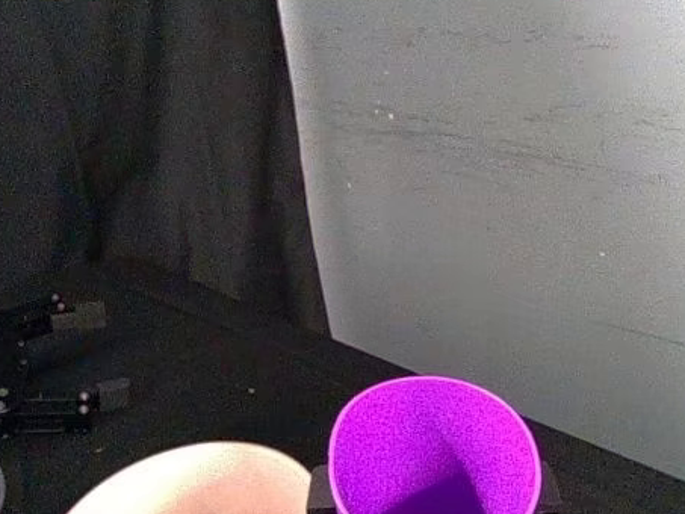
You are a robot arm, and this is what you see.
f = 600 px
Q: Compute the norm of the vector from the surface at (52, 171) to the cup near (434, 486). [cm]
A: 80.5 cm
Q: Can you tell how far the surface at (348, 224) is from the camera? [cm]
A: 98.2 cm
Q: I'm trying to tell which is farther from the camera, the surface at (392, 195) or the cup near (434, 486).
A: the surface at (392, 195)
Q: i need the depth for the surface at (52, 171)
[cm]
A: 83.3 cm
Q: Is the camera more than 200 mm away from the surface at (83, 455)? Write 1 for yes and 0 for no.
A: 1
